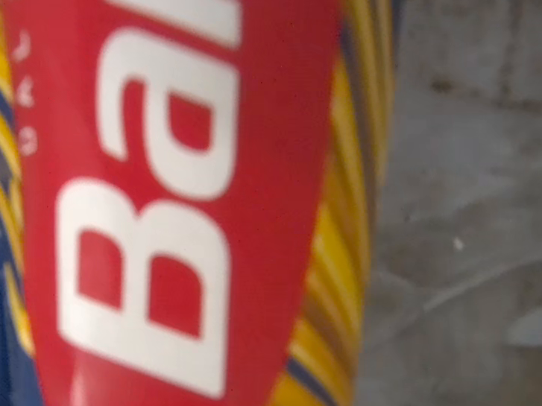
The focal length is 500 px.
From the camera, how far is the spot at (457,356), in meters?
About 0.111 meters from the camera.

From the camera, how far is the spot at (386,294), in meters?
0.108 meters from the camera.

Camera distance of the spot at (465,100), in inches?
It's about 4.4 inches away.

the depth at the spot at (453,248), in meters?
I'd say 0.111 meters.

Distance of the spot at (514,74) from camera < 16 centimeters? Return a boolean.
true

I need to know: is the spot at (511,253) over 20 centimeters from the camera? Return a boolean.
false

